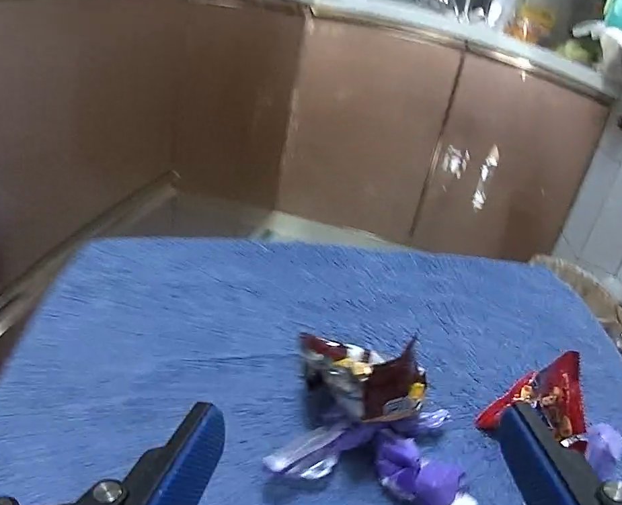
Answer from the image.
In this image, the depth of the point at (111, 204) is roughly 54.4 centimeters.
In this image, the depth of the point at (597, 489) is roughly 6.0 centimeters.
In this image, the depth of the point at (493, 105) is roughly 102.1 centimeters.
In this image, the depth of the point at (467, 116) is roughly 106.1 centimeters.
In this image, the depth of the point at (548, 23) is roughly 120.2 centimeters.
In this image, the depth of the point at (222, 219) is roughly 96.6 centimeters.
